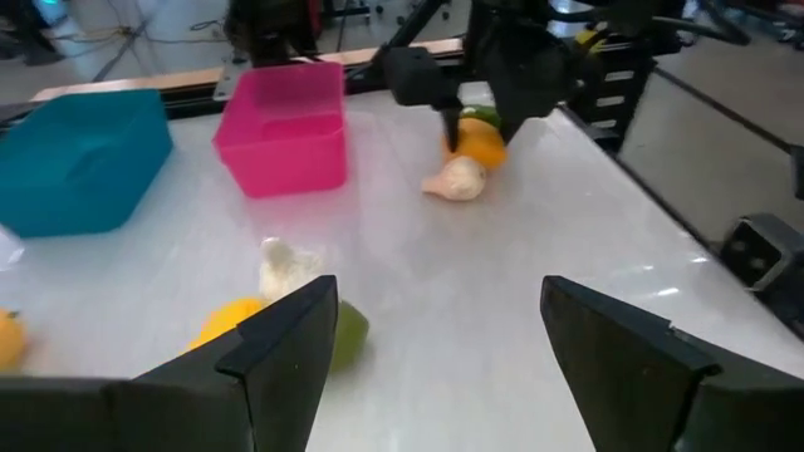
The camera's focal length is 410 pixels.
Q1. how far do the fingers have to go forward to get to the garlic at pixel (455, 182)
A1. 0.273 m

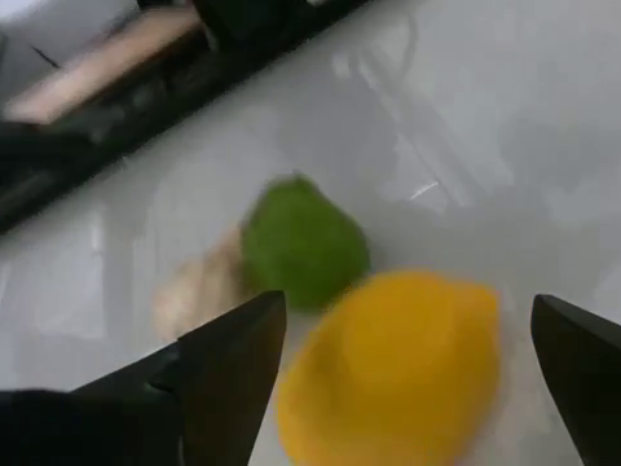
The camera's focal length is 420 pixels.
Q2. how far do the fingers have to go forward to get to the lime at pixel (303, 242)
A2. 0.031 m

